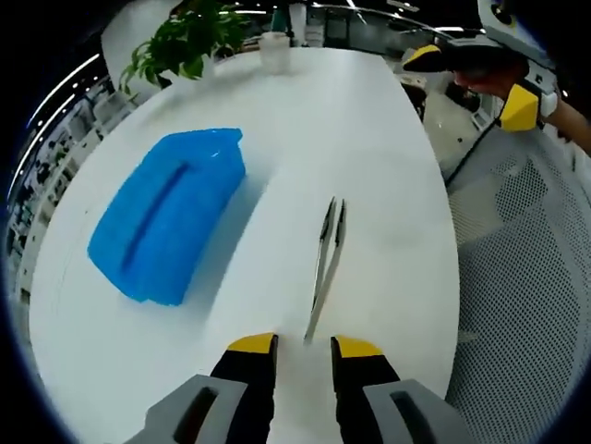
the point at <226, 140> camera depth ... 6 inches
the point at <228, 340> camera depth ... 5 inches
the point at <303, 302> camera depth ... 5 inches
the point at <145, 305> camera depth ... 5 inches
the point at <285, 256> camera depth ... 6 inches
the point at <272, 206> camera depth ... 7 inches
